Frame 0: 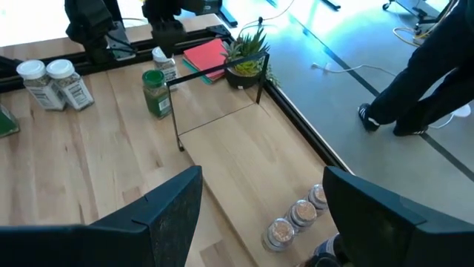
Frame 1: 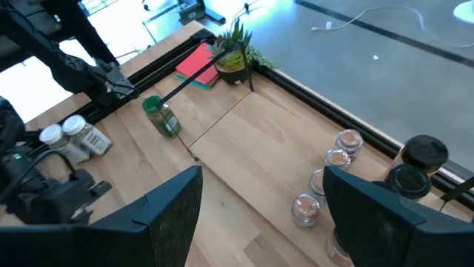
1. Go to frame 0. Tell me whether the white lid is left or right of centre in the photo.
Left
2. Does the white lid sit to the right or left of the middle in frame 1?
Left
